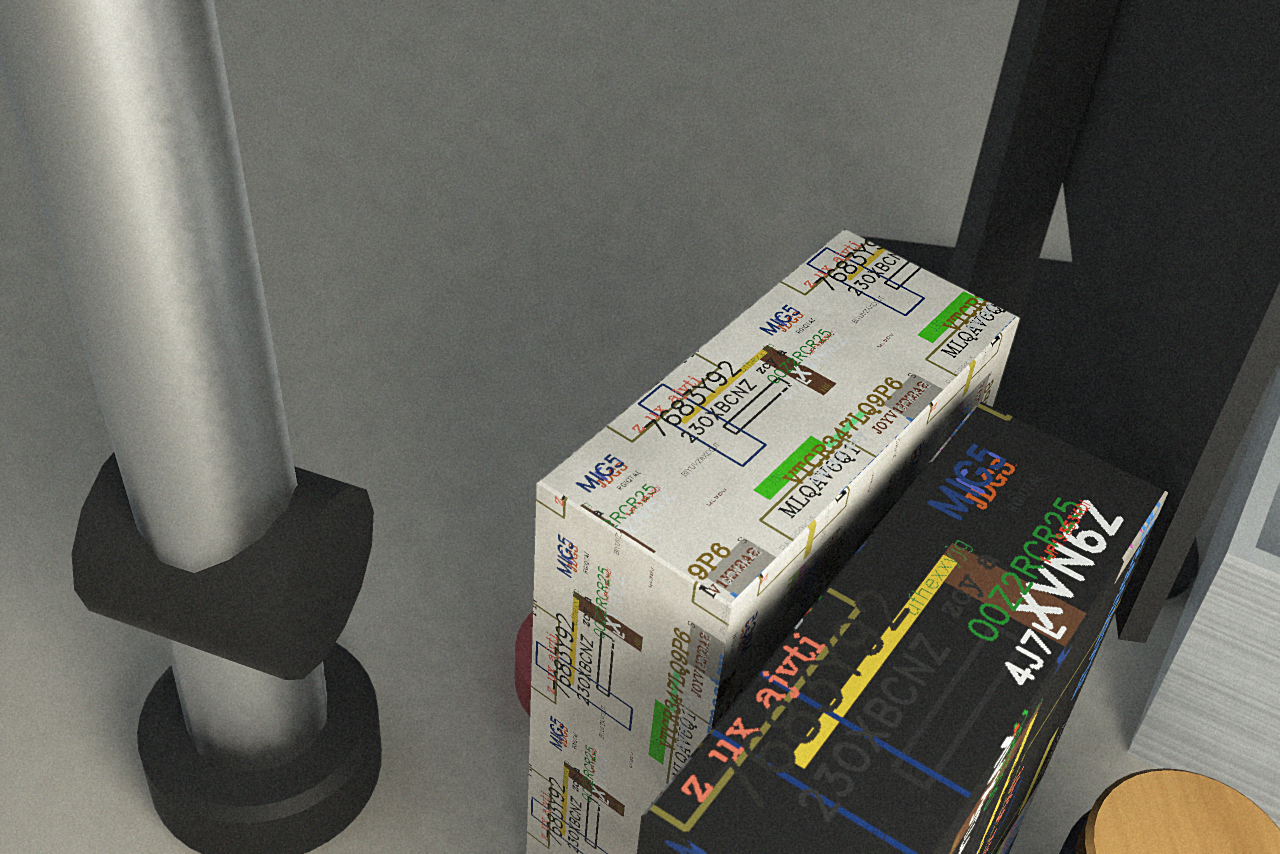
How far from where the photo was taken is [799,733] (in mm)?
366

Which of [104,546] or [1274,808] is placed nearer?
[104,546]

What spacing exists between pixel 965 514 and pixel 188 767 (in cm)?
28.9

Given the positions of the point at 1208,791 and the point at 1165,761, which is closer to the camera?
the point at 1208,791

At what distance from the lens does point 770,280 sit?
809 millimetres

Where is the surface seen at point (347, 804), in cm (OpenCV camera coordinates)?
(-10.3, 13.3, 56.0)

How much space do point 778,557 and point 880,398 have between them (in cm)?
6.8

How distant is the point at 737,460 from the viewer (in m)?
0.422

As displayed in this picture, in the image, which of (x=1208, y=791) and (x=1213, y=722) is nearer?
(x=1208, y=791)

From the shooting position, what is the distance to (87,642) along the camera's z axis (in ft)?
2.043

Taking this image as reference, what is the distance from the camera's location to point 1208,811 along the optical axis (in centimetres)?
45.5

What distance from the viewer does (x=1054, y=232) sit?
2.800ft

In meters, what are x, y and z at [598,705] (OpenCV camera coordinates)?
(-0.012, 0.080, 0.456)

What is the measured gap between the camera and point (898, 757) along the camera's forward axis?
36.3 cm

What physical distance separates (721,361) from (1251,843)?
0.665 ft

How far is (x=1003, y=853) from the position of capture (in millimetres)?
537

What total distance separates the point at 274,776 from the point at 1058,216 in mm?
531

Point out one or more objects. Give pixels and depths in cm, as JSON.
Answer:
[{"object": "box", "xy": [730, 520], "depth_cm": 40.7}]
